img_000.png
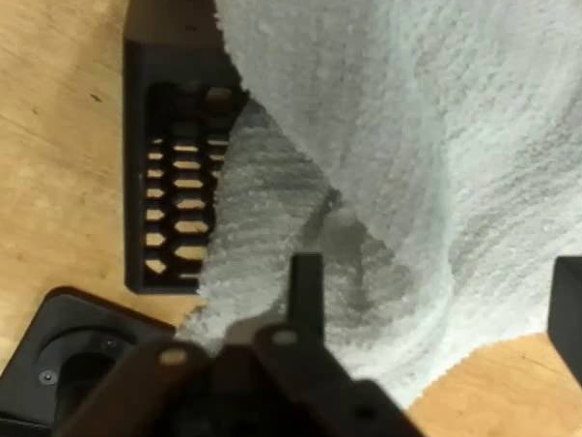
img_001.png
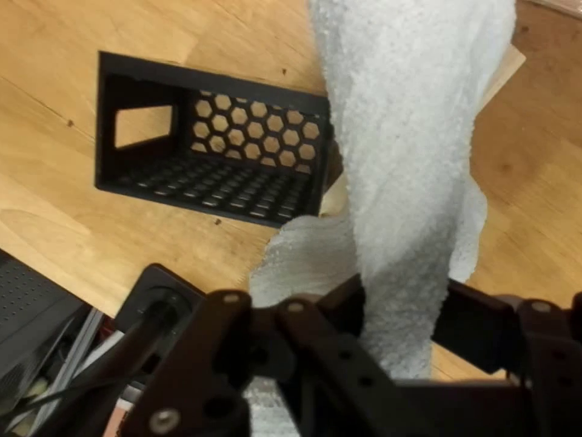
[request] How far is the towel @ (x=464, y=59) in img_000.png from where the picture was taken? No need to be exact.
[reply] The range from the camera to the towel @ (x=464, y=59) in img_000.png is 7 inches.
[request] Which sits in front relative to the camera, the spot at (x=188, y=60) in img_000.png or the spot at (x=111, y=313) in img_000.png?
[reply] Between the spot at (x=111, y=313) in img_000.png and the spot at (x=188, y=60) in img_000.png, the nearer to the camera turns out to be the spot at (x=188, y=60) in img_000.png.
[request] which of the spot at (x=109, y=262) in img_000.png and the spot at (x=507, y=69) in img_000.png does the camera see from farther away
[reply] Of the two, the spot at (x=109, y=262) in img_000.png and the spot at (x=507, y=69) in img_000.png, the farther is the spot at (x=109, y=262) in img_000.png.
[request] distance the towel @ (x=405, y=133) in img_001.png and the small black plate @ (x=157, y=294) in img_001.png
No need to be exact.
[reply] The distance from the towel @ (x=405, y=133) in img_001.png to the small black plate @ (x=157, y=294) in img_001.png is 14 inches.
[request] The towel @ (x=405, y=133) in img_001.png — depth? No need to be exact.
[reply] The towel @ (x=405, y=133) in img_001.png is at a depth of 5 inches.
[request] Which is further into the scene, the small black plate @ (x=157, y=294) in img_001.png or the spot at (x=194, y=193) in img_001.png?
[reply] From the camera's viewpoint, the farther of the small black plate @ (x=157, y=294) in img_001.png and the spot at (x=194, y=193) in img_001.png is the small black plate @ (x=157, y=294) in img_001.png.
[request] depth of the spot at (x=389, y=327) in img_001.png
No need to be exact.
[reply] The range from the camera to the spot at (x=389, y=327) in img_001.png is 4 inches.
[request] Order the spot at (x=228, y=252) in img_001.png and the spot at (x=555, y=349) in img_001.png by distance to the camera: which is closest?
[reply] Weighing the spot at (x=228, y=252) in img_001.png against the spot at (x=555, y=349) in img_001.png for camera distance, the nearer is the spot at (x=555, y=349) in img_001.png.
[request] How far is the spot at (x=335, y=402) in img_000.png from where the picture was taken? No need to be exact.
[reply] From where the picture was taken, the spot at (x=335, y=402) in img_000.png is about 4 inches away.
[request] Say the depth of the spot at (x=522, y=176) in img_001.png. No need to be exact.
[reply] The spot at (x=522, y=176) in img_001.png lies at roughly 14 inches from the camera.
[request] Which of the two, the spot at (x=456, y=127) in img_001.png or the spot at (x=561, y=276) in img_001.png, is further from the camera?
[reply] Of the pair the spot at (x=456, y=127) in img_001.png and the spot at (x=561, y=276) in img_001.png, the one farther out is the spot at (x=561, y=276) in img_001.png.
